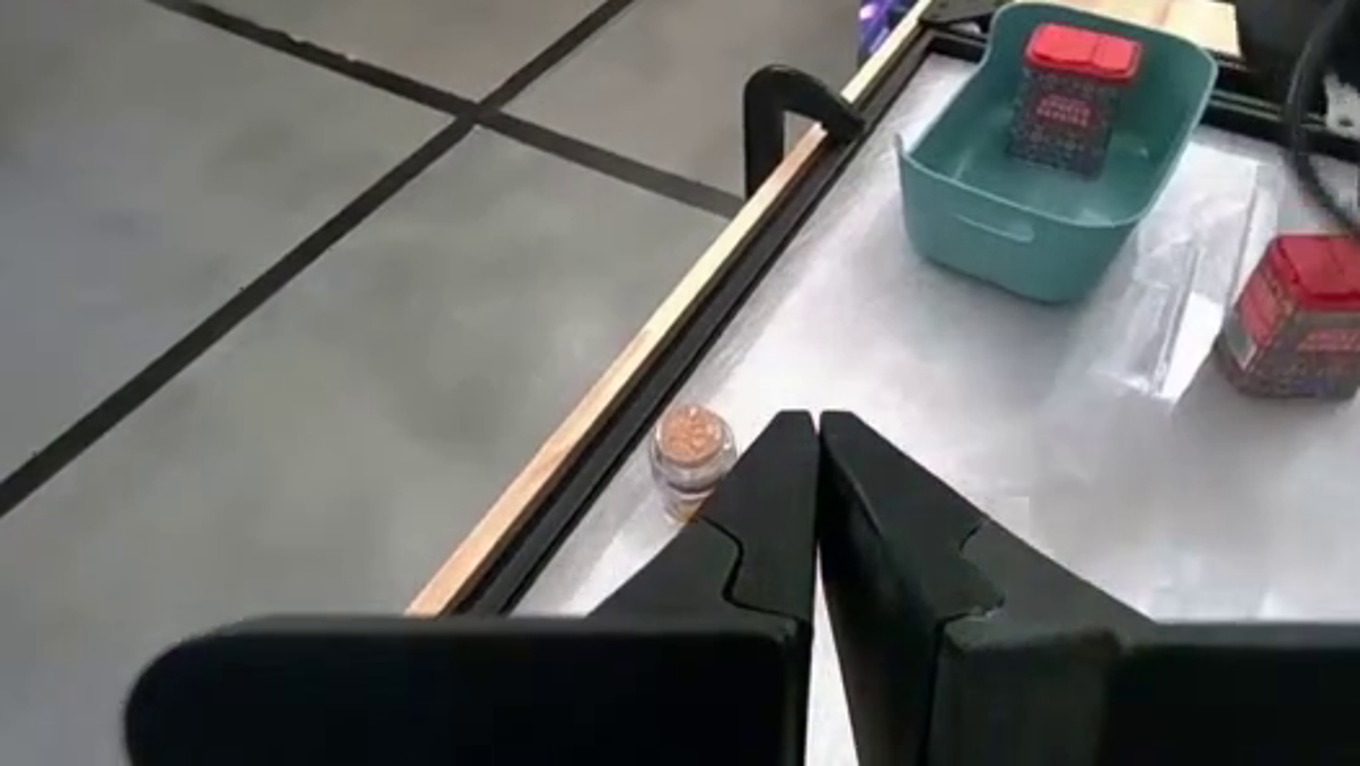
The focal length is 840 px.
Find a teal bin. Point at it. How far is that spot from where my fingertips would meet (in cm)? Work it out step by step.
Where the fingertips would meet: pixel (822, 454), depth ≈ 11.0 cm
Teal bin: pixel (1025, 223), depth ≈ 46.0 cm
Forward = object depth - fingertip depth = 46.0 - 11.0 = 35.0 cm
Right of the fingertips ≈ 14.4 cm
Down from the fingertips ≈ -6.5 cm
Straight-line distance = sqrt(forward^2 + right^2 + down^2) = sqrt(35.0^2 + 14.4^2 + (-6.5)^2) = 38.4 cm
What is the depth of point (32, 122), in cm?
224.1
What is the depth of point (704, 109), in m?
2.099
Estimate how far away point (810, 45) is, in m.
2.276
